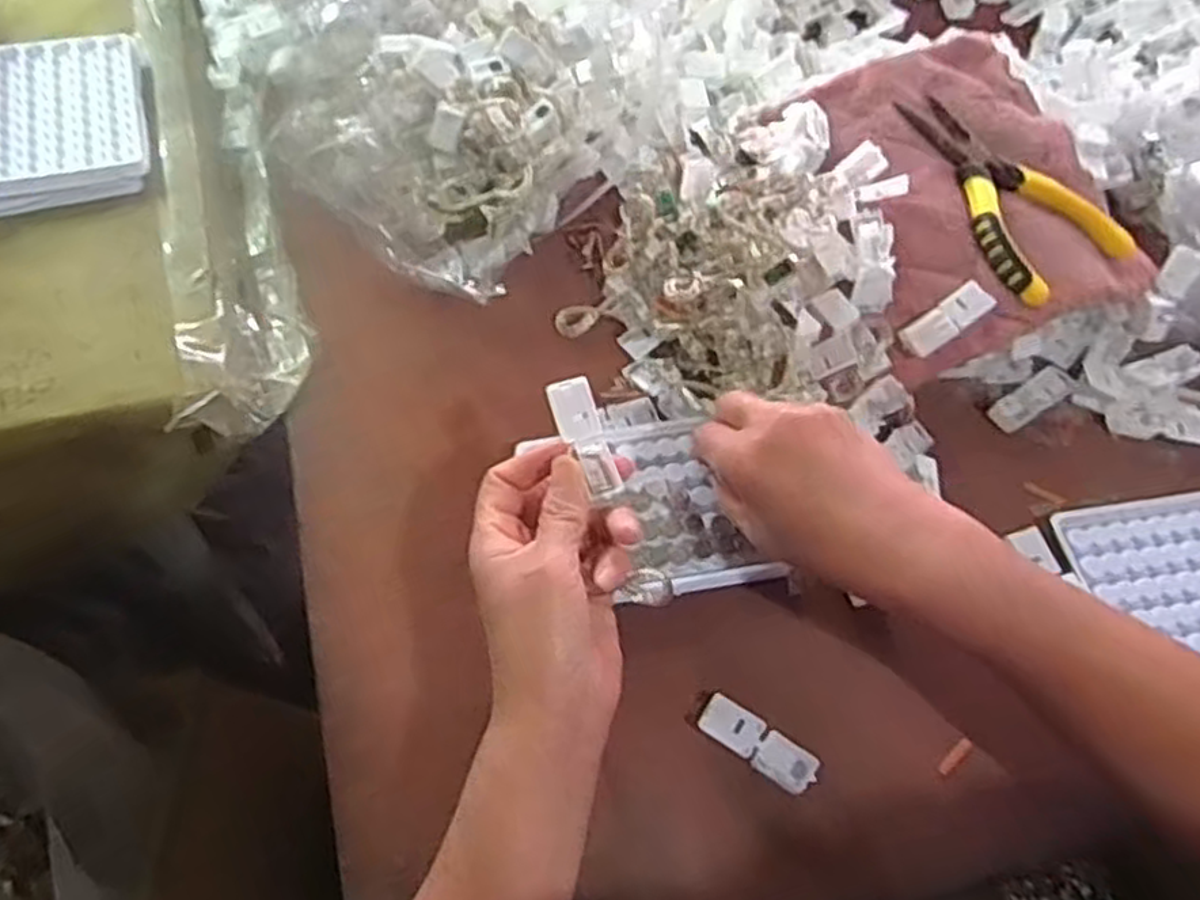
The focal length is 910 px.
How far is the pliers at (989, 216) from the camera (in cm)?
55.5
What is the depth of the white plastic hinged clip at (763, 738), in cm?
43.1
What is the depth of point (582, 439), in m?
0.404
